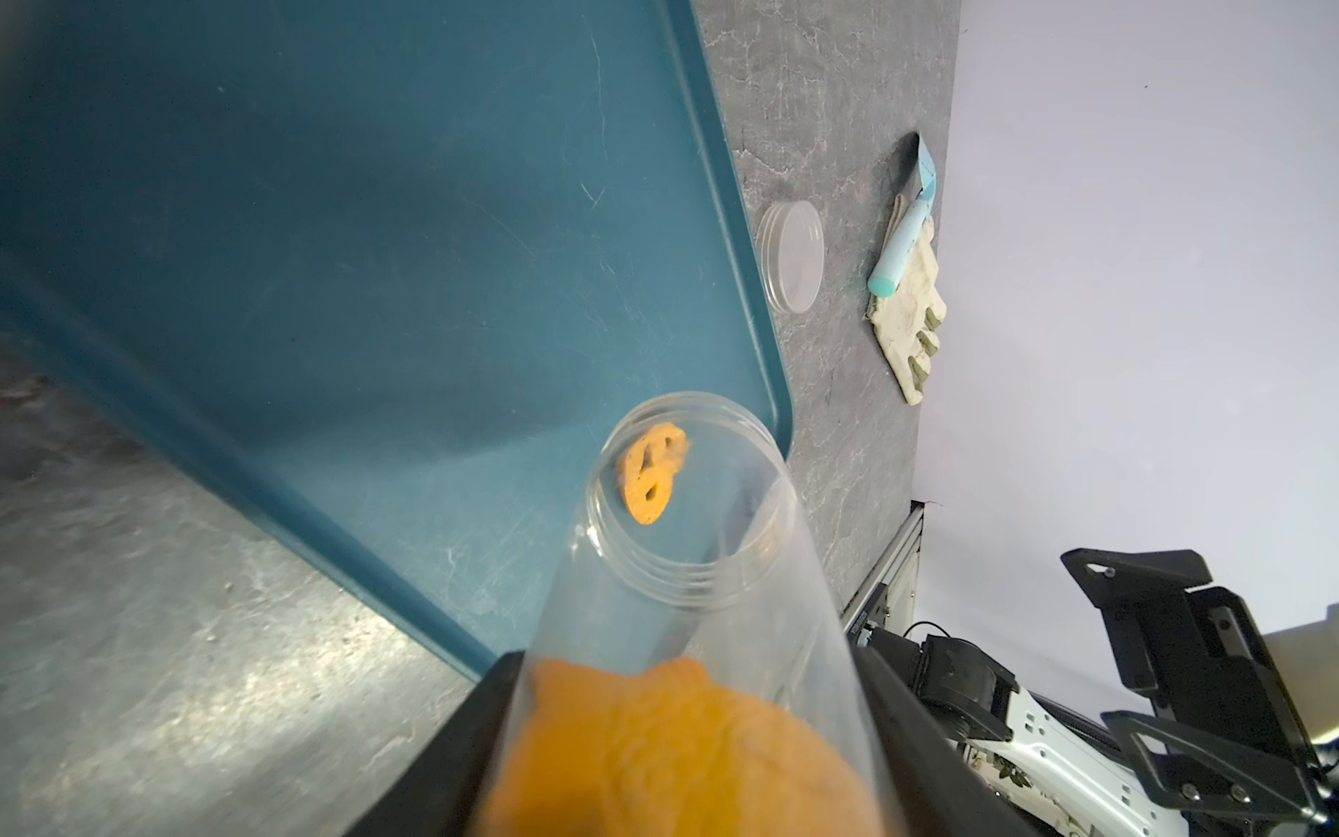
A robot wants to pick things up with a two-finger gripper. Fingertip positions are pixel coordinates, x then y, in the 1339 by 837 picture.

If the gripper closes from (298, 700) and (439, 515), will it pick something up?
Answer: Yes

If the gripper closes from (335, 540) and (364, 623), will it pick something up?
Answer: No

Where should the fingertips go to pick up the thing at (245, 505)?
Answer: [[307, 627], [389, 542]]

